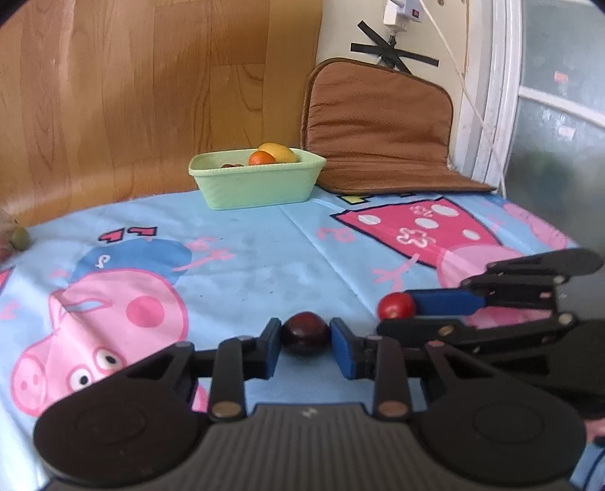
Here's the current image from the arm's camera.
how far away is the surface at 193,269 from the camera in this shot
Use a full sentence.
The distance between the lens and the surface at 193,269 is 217 mm.

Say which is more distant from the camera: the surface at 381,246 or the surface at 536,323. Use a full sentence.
Of the pair the surface at 381,246 and the surface at 536,323, the one farther out is the surface at 381,246.

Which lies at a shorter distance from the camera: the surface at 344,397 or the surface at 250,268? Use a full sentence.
Between the surface at 344,397 and the surface at 250,268, the one more in the foreground is the surface at 344,397.

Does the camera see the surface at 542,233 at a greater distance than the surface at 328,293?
Yes

